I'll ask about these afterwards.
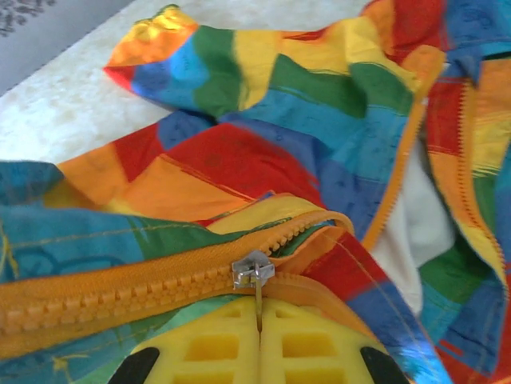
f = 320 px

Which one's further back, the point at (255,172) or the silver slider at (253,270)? the point at (255,172)
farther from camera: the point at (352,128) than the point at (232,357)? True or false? true
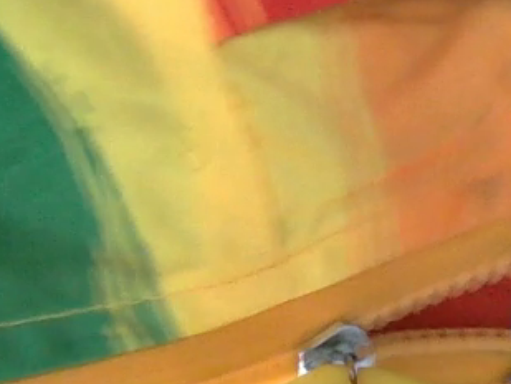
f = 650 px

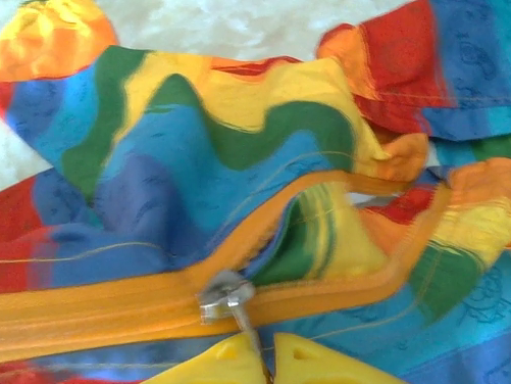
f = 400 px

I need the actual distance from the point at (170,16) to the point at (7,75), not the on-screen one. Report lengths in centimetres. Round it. ~17 cm
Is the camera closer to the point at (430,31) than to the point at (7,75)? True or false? true
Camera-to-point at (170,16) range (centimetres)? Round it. ~41 cm
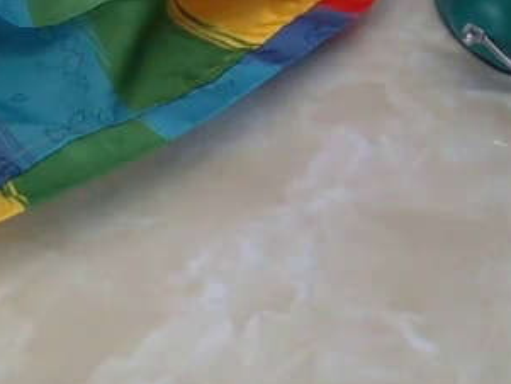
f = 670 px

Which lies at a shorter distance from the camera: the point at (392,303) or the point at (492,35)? the point at (392,303)
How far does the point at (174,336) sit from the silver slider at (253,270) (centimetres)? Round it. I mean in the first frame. ~3 cm
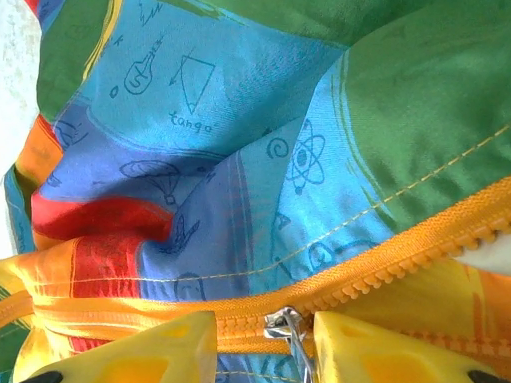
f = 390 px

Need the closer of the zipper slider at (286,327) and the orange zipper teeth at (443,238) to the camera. the orange zipper teeth
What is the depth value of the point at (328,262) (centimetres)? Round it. ~9 cm
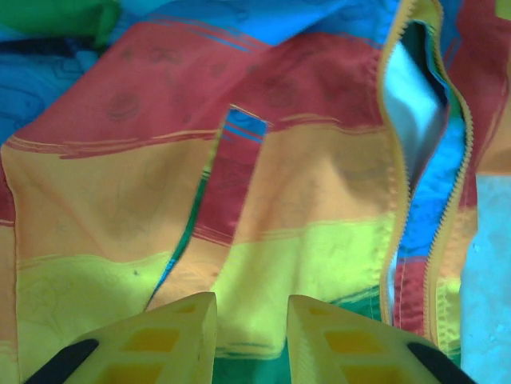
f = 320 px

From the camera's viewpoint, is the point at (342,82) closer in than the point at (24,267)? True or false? false
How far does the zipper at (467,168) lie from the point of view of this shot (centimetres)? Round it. ~21 cm
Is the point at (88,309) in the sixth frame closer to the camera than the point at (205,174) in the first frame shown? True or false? true
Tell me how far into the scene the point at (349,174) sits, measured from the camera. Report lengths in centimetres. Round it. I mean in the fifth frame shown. ~9 cm
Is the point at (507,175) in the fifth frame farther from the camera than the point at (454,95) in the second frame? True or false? false
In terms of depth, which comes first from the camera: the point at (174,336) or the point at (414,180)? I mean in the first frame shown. the point at (174,336)
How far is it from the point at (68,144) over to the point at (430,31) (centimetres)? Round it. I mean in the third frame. ~29 cm
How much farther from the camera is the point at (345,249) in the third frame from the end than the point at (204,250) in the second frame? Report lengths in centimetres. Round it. 9 cm
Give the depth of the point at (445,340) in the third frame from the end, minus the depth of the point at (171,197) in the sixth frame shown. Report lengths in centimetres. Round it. 5 cm
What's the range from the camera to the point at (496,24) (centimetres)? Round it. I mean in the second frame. ~12 cm
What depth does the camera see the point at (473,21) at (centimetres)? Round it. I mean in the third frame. ~28 cm
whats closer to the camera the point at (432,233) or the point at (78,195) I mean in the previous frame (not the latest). the point at (432,233)
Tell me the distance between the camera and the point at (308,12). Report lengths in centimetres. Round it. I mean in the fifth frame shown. ~10 cm
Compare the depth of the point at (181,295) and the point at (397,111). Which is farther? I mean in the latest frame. the point at (397,111)
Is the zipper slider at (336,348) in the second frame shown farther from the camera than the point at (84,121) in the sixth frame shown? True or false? false
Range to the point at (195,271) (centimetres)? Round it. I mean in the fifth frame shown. ~12 cm
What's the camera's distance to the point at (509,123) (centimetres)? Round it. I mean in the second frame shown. ~12 cm
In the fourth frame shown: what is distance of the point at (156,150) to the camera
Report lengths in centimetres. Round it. ~26 cm
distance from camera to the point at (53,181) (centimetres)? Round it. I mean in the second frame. ~14 cm
